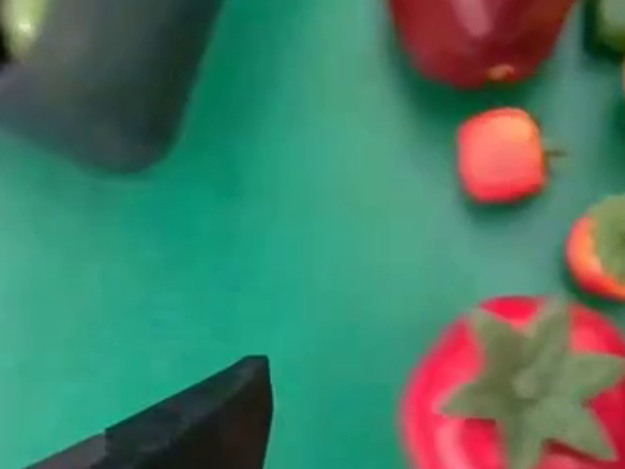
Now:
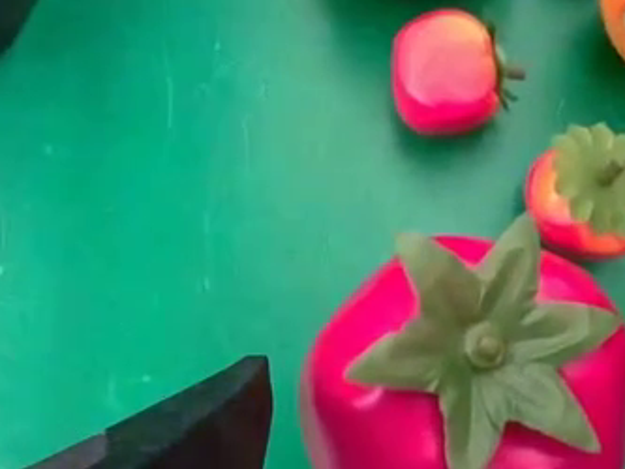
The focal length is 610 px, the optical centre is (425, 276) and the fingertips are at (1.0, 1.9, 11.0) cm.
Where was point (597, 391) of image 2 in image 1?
[615, 416]
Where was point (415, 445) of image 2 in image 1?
[484, 455]
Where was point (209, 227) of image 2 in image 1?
[317, 273]
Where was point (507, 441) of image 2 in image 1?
[548, 452]
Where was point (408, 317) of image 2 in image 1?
[475, 369]
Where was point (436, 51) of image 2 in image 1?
[491, 144]
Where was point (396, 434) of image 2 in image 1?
[470, 448]
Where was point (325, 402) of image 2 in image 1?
[419, 425]
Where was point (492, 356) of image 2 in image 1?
[536, 392]
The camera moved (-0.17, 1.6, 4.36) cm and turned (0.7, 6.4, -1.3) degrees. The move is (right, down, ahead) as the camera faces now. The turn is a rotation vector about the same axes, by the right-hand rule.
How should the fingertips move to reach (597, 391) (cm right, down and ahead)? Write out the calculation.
Match in image 1: (615, 416)
Lens distortion: small
Without the rotation = (615, 416) rotated by (-0.7, -6.4, 1.3) degrees = (540, 423)
Parallax in x = 540 - 597 = -57 px
Pixels from centre = 540 - 425 = 115 px
Depth = (focal length × move right - pixels from centre × move ahead) / parallax = (610 × (-0.17) - 115 × 4.36) / (-57) = (-103.7 - 501.4) / (-57) = -605.1 / (-57) = 10.6 cm
Right of the camera = (x - centre x) × depth / focal length = (597 - 425) × 10.6 / 610 = 3.0 cm
Down from the camera = (y - centre y) × depth / focal length = (391 - 276) × 10.6 / 610 = 2.0 cm
From the fingertips = (right, down, depth) - fingertips = (3.0, 2.0, 10.6) - (1.0, 1.9, 11.0) = (2.0, 0.1, -0.4) cm
Between the fingers? yes
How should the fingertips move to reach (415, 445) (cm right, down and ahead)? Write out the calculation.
Match in image 1: (484, 455)
Lens distortion: small
Without the rotation = (484, 455) rotated by (-0.7, -6.4, 1.3) degrees = (412, 463)
Parallax in y = 463 - 445 = 18 px
Pixels from centre = 463 - 276 = 187 px
Depth = (focal length × move down - pixels from centre × move ahead) / parallax = (610 × 1.6 - 187 × 4.36) / 18 = (976 - 815.32) / 18 = 160.68 / 18 = 8.9 cm
Right of the camera = (x - centre x) × depth / focal length = (415 - 425) × 8.9 / 610 = -0.1 cm
Down from the camera = (y - centre y) × depth / focal length = (445 - 276) × 8.9 / 610 = 2.5 cm
From the fingertips = (right, down, depth) - fingertips = (-0.1, 2.5, 8.9) - (1.0, 1.9, 11.0) = (-1.1, 0.6, -2.1) cm
Between the fingers? yes
